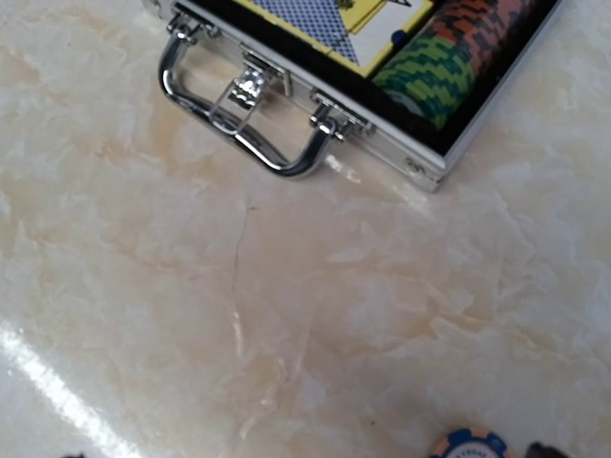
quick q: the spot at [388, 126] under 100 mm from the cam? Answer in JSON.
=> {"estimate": false}
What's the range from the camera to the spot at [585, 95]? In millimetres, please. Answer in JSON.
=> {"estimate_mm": 252}
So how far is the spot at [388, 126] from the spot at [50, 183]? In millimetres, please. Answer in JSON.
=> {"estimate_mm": 177}
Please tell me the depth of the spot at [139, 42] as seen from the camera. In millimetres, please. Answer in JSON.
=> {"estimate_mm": 270}
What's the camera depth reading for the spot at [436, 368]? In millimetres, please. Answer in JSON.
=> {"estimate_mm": 211}
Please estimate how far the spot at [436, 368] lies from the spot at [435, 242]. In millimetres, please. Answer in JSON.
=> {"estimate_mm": 59}
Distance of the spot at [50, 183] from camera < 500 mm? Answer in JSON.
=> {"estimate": true}
